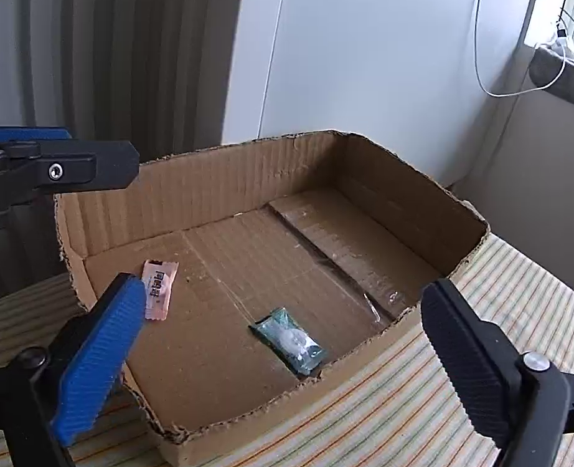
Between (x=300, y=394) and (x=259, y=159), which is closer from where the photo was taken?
(x=300, y=394)

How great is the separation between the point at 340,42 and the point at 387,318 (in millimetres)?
228

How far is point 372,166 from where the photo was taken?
0.334 m

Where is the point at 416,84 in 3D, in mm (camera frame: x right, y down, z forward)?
(161, -178, 427)

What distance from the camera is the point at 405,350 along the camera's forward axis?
9.45 inches

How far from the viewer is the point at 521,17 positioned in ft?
1.784

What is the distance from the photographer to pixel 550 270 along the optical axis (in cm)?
67.8

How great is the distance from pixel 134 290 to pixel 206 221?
0.626 feet

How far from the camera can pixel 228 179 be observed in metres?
0.289

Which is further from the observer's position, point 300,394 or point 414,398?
point 414,398

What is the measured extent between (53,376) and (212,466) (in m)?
0.127

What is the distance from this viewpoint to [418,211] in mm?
308

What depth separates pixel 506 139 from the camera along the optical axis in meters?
0.688

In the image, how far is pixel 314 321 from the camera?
24.5 cm

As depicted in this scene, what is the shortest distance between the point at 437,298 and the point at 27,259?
430mm

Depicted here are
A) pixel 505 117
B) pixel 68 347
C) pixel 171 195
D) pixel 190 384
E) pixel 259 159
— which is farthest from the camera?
pixel 505 117

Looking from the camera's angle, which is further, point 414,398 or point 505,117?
point 505,117

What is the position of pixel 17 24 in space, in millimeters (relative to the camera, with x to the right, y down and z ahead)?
(-227, -164, 224)

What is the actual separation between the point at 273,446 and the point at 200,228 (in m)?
0.174

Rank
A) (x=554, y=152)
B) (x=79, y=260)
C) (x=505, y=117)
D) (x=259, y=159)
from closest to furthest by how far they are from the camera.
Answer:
(x=79, y=260) < (x=259, y=159) < (x=554, y=152) < (x=505, y=117)

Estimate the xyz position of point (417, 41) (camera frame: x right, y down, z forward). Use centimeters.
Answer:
(14.9, -21.0, 37.4)

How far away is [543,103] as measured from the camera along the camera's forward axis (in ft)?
1.967

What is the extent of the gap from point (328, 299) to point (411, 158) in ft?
1.141
